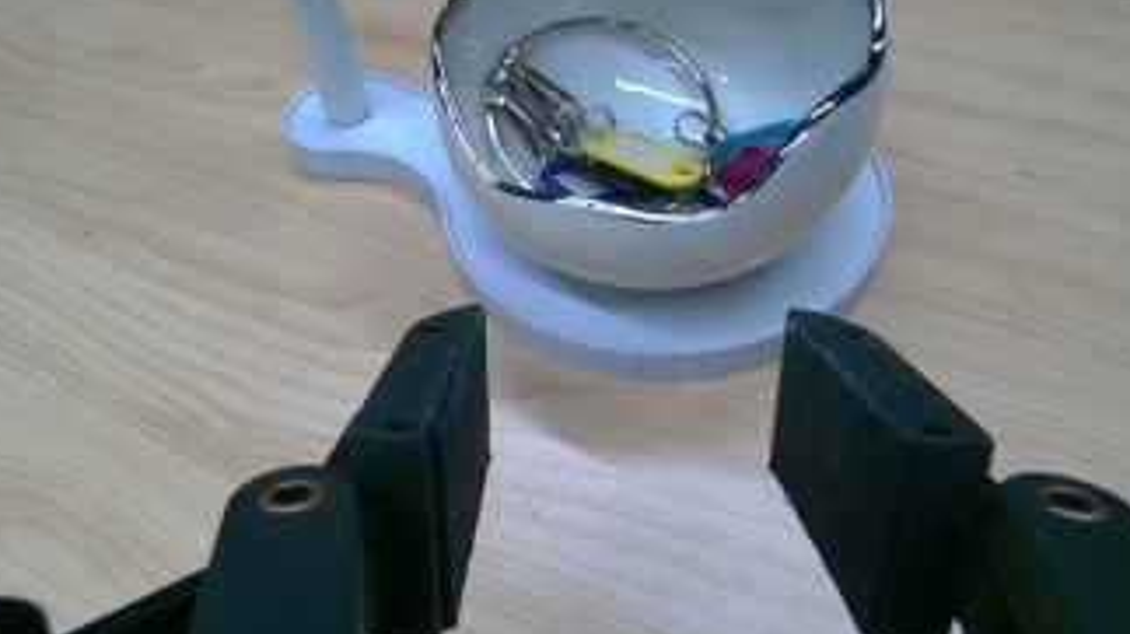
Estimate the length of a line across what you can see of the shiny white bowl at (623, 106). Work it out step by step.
Actual span ≈ 12.1 cm
Edges: (439, 106), (879, 106)
Span in the image = 879 - 439 = 440 px
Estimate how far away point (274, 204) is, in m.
0.320
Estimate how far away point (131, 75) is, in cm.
39.1
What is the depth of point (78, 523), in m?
0.234
